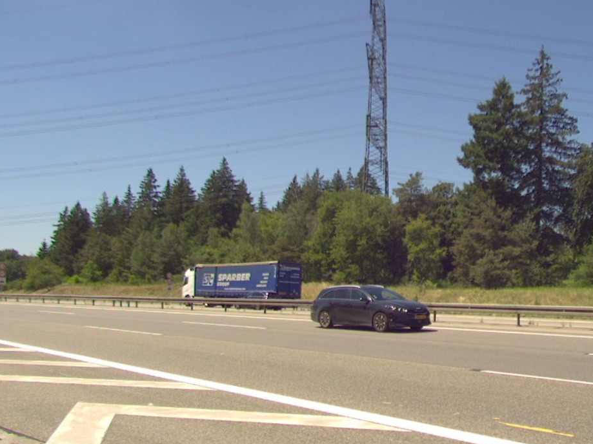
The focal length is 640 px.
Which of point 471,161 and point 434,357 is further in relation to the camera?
point 471,161

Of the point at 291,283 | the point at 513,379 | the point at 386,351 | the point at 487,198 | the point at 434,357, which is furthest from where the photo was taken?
the point at 487,198

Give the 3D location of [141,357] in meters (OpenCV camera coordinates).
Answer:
(-3.61, 3.15, 15.77)

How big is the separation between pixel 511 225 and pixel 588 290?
16.1 m

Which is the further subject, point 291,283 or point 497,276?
point 497,276

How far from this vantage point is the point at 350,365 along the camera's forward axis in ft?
42.1

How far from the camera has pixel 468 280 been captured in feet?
242

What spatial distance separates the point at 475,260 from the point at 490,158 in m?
12.3

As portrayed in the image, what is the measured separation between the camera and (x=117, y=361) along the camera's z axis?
15.1m

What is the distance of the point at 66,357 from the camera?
1637 centimetres

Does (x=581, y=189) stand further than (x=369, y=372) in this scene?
Yes

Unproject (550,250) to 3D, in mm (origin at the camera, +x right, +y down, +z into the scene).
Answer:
(31160, 3351, 75708)

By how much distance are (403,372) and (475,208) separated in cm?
6505

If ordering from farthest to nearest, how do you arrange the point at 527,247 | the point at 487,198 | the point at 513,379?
the point at 487,198
the point at 527,247
the point at 513,379

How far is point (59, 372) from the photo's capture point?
13101 mm

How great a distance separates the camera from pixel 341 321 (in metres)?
21.8

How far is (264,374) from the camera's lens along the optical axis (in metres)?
11.8

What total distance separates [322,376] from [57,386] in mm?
4366

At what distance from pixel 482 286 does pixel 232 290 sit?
2656 centimetres

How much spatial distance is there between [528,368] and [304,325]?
38.9ft

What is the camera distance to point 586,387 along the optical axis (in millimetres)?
8818

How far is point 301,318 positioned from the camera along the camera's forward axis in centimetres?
2258

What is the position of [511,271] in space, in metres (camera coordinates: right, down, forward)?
(23.75, 5.28, 68.50)
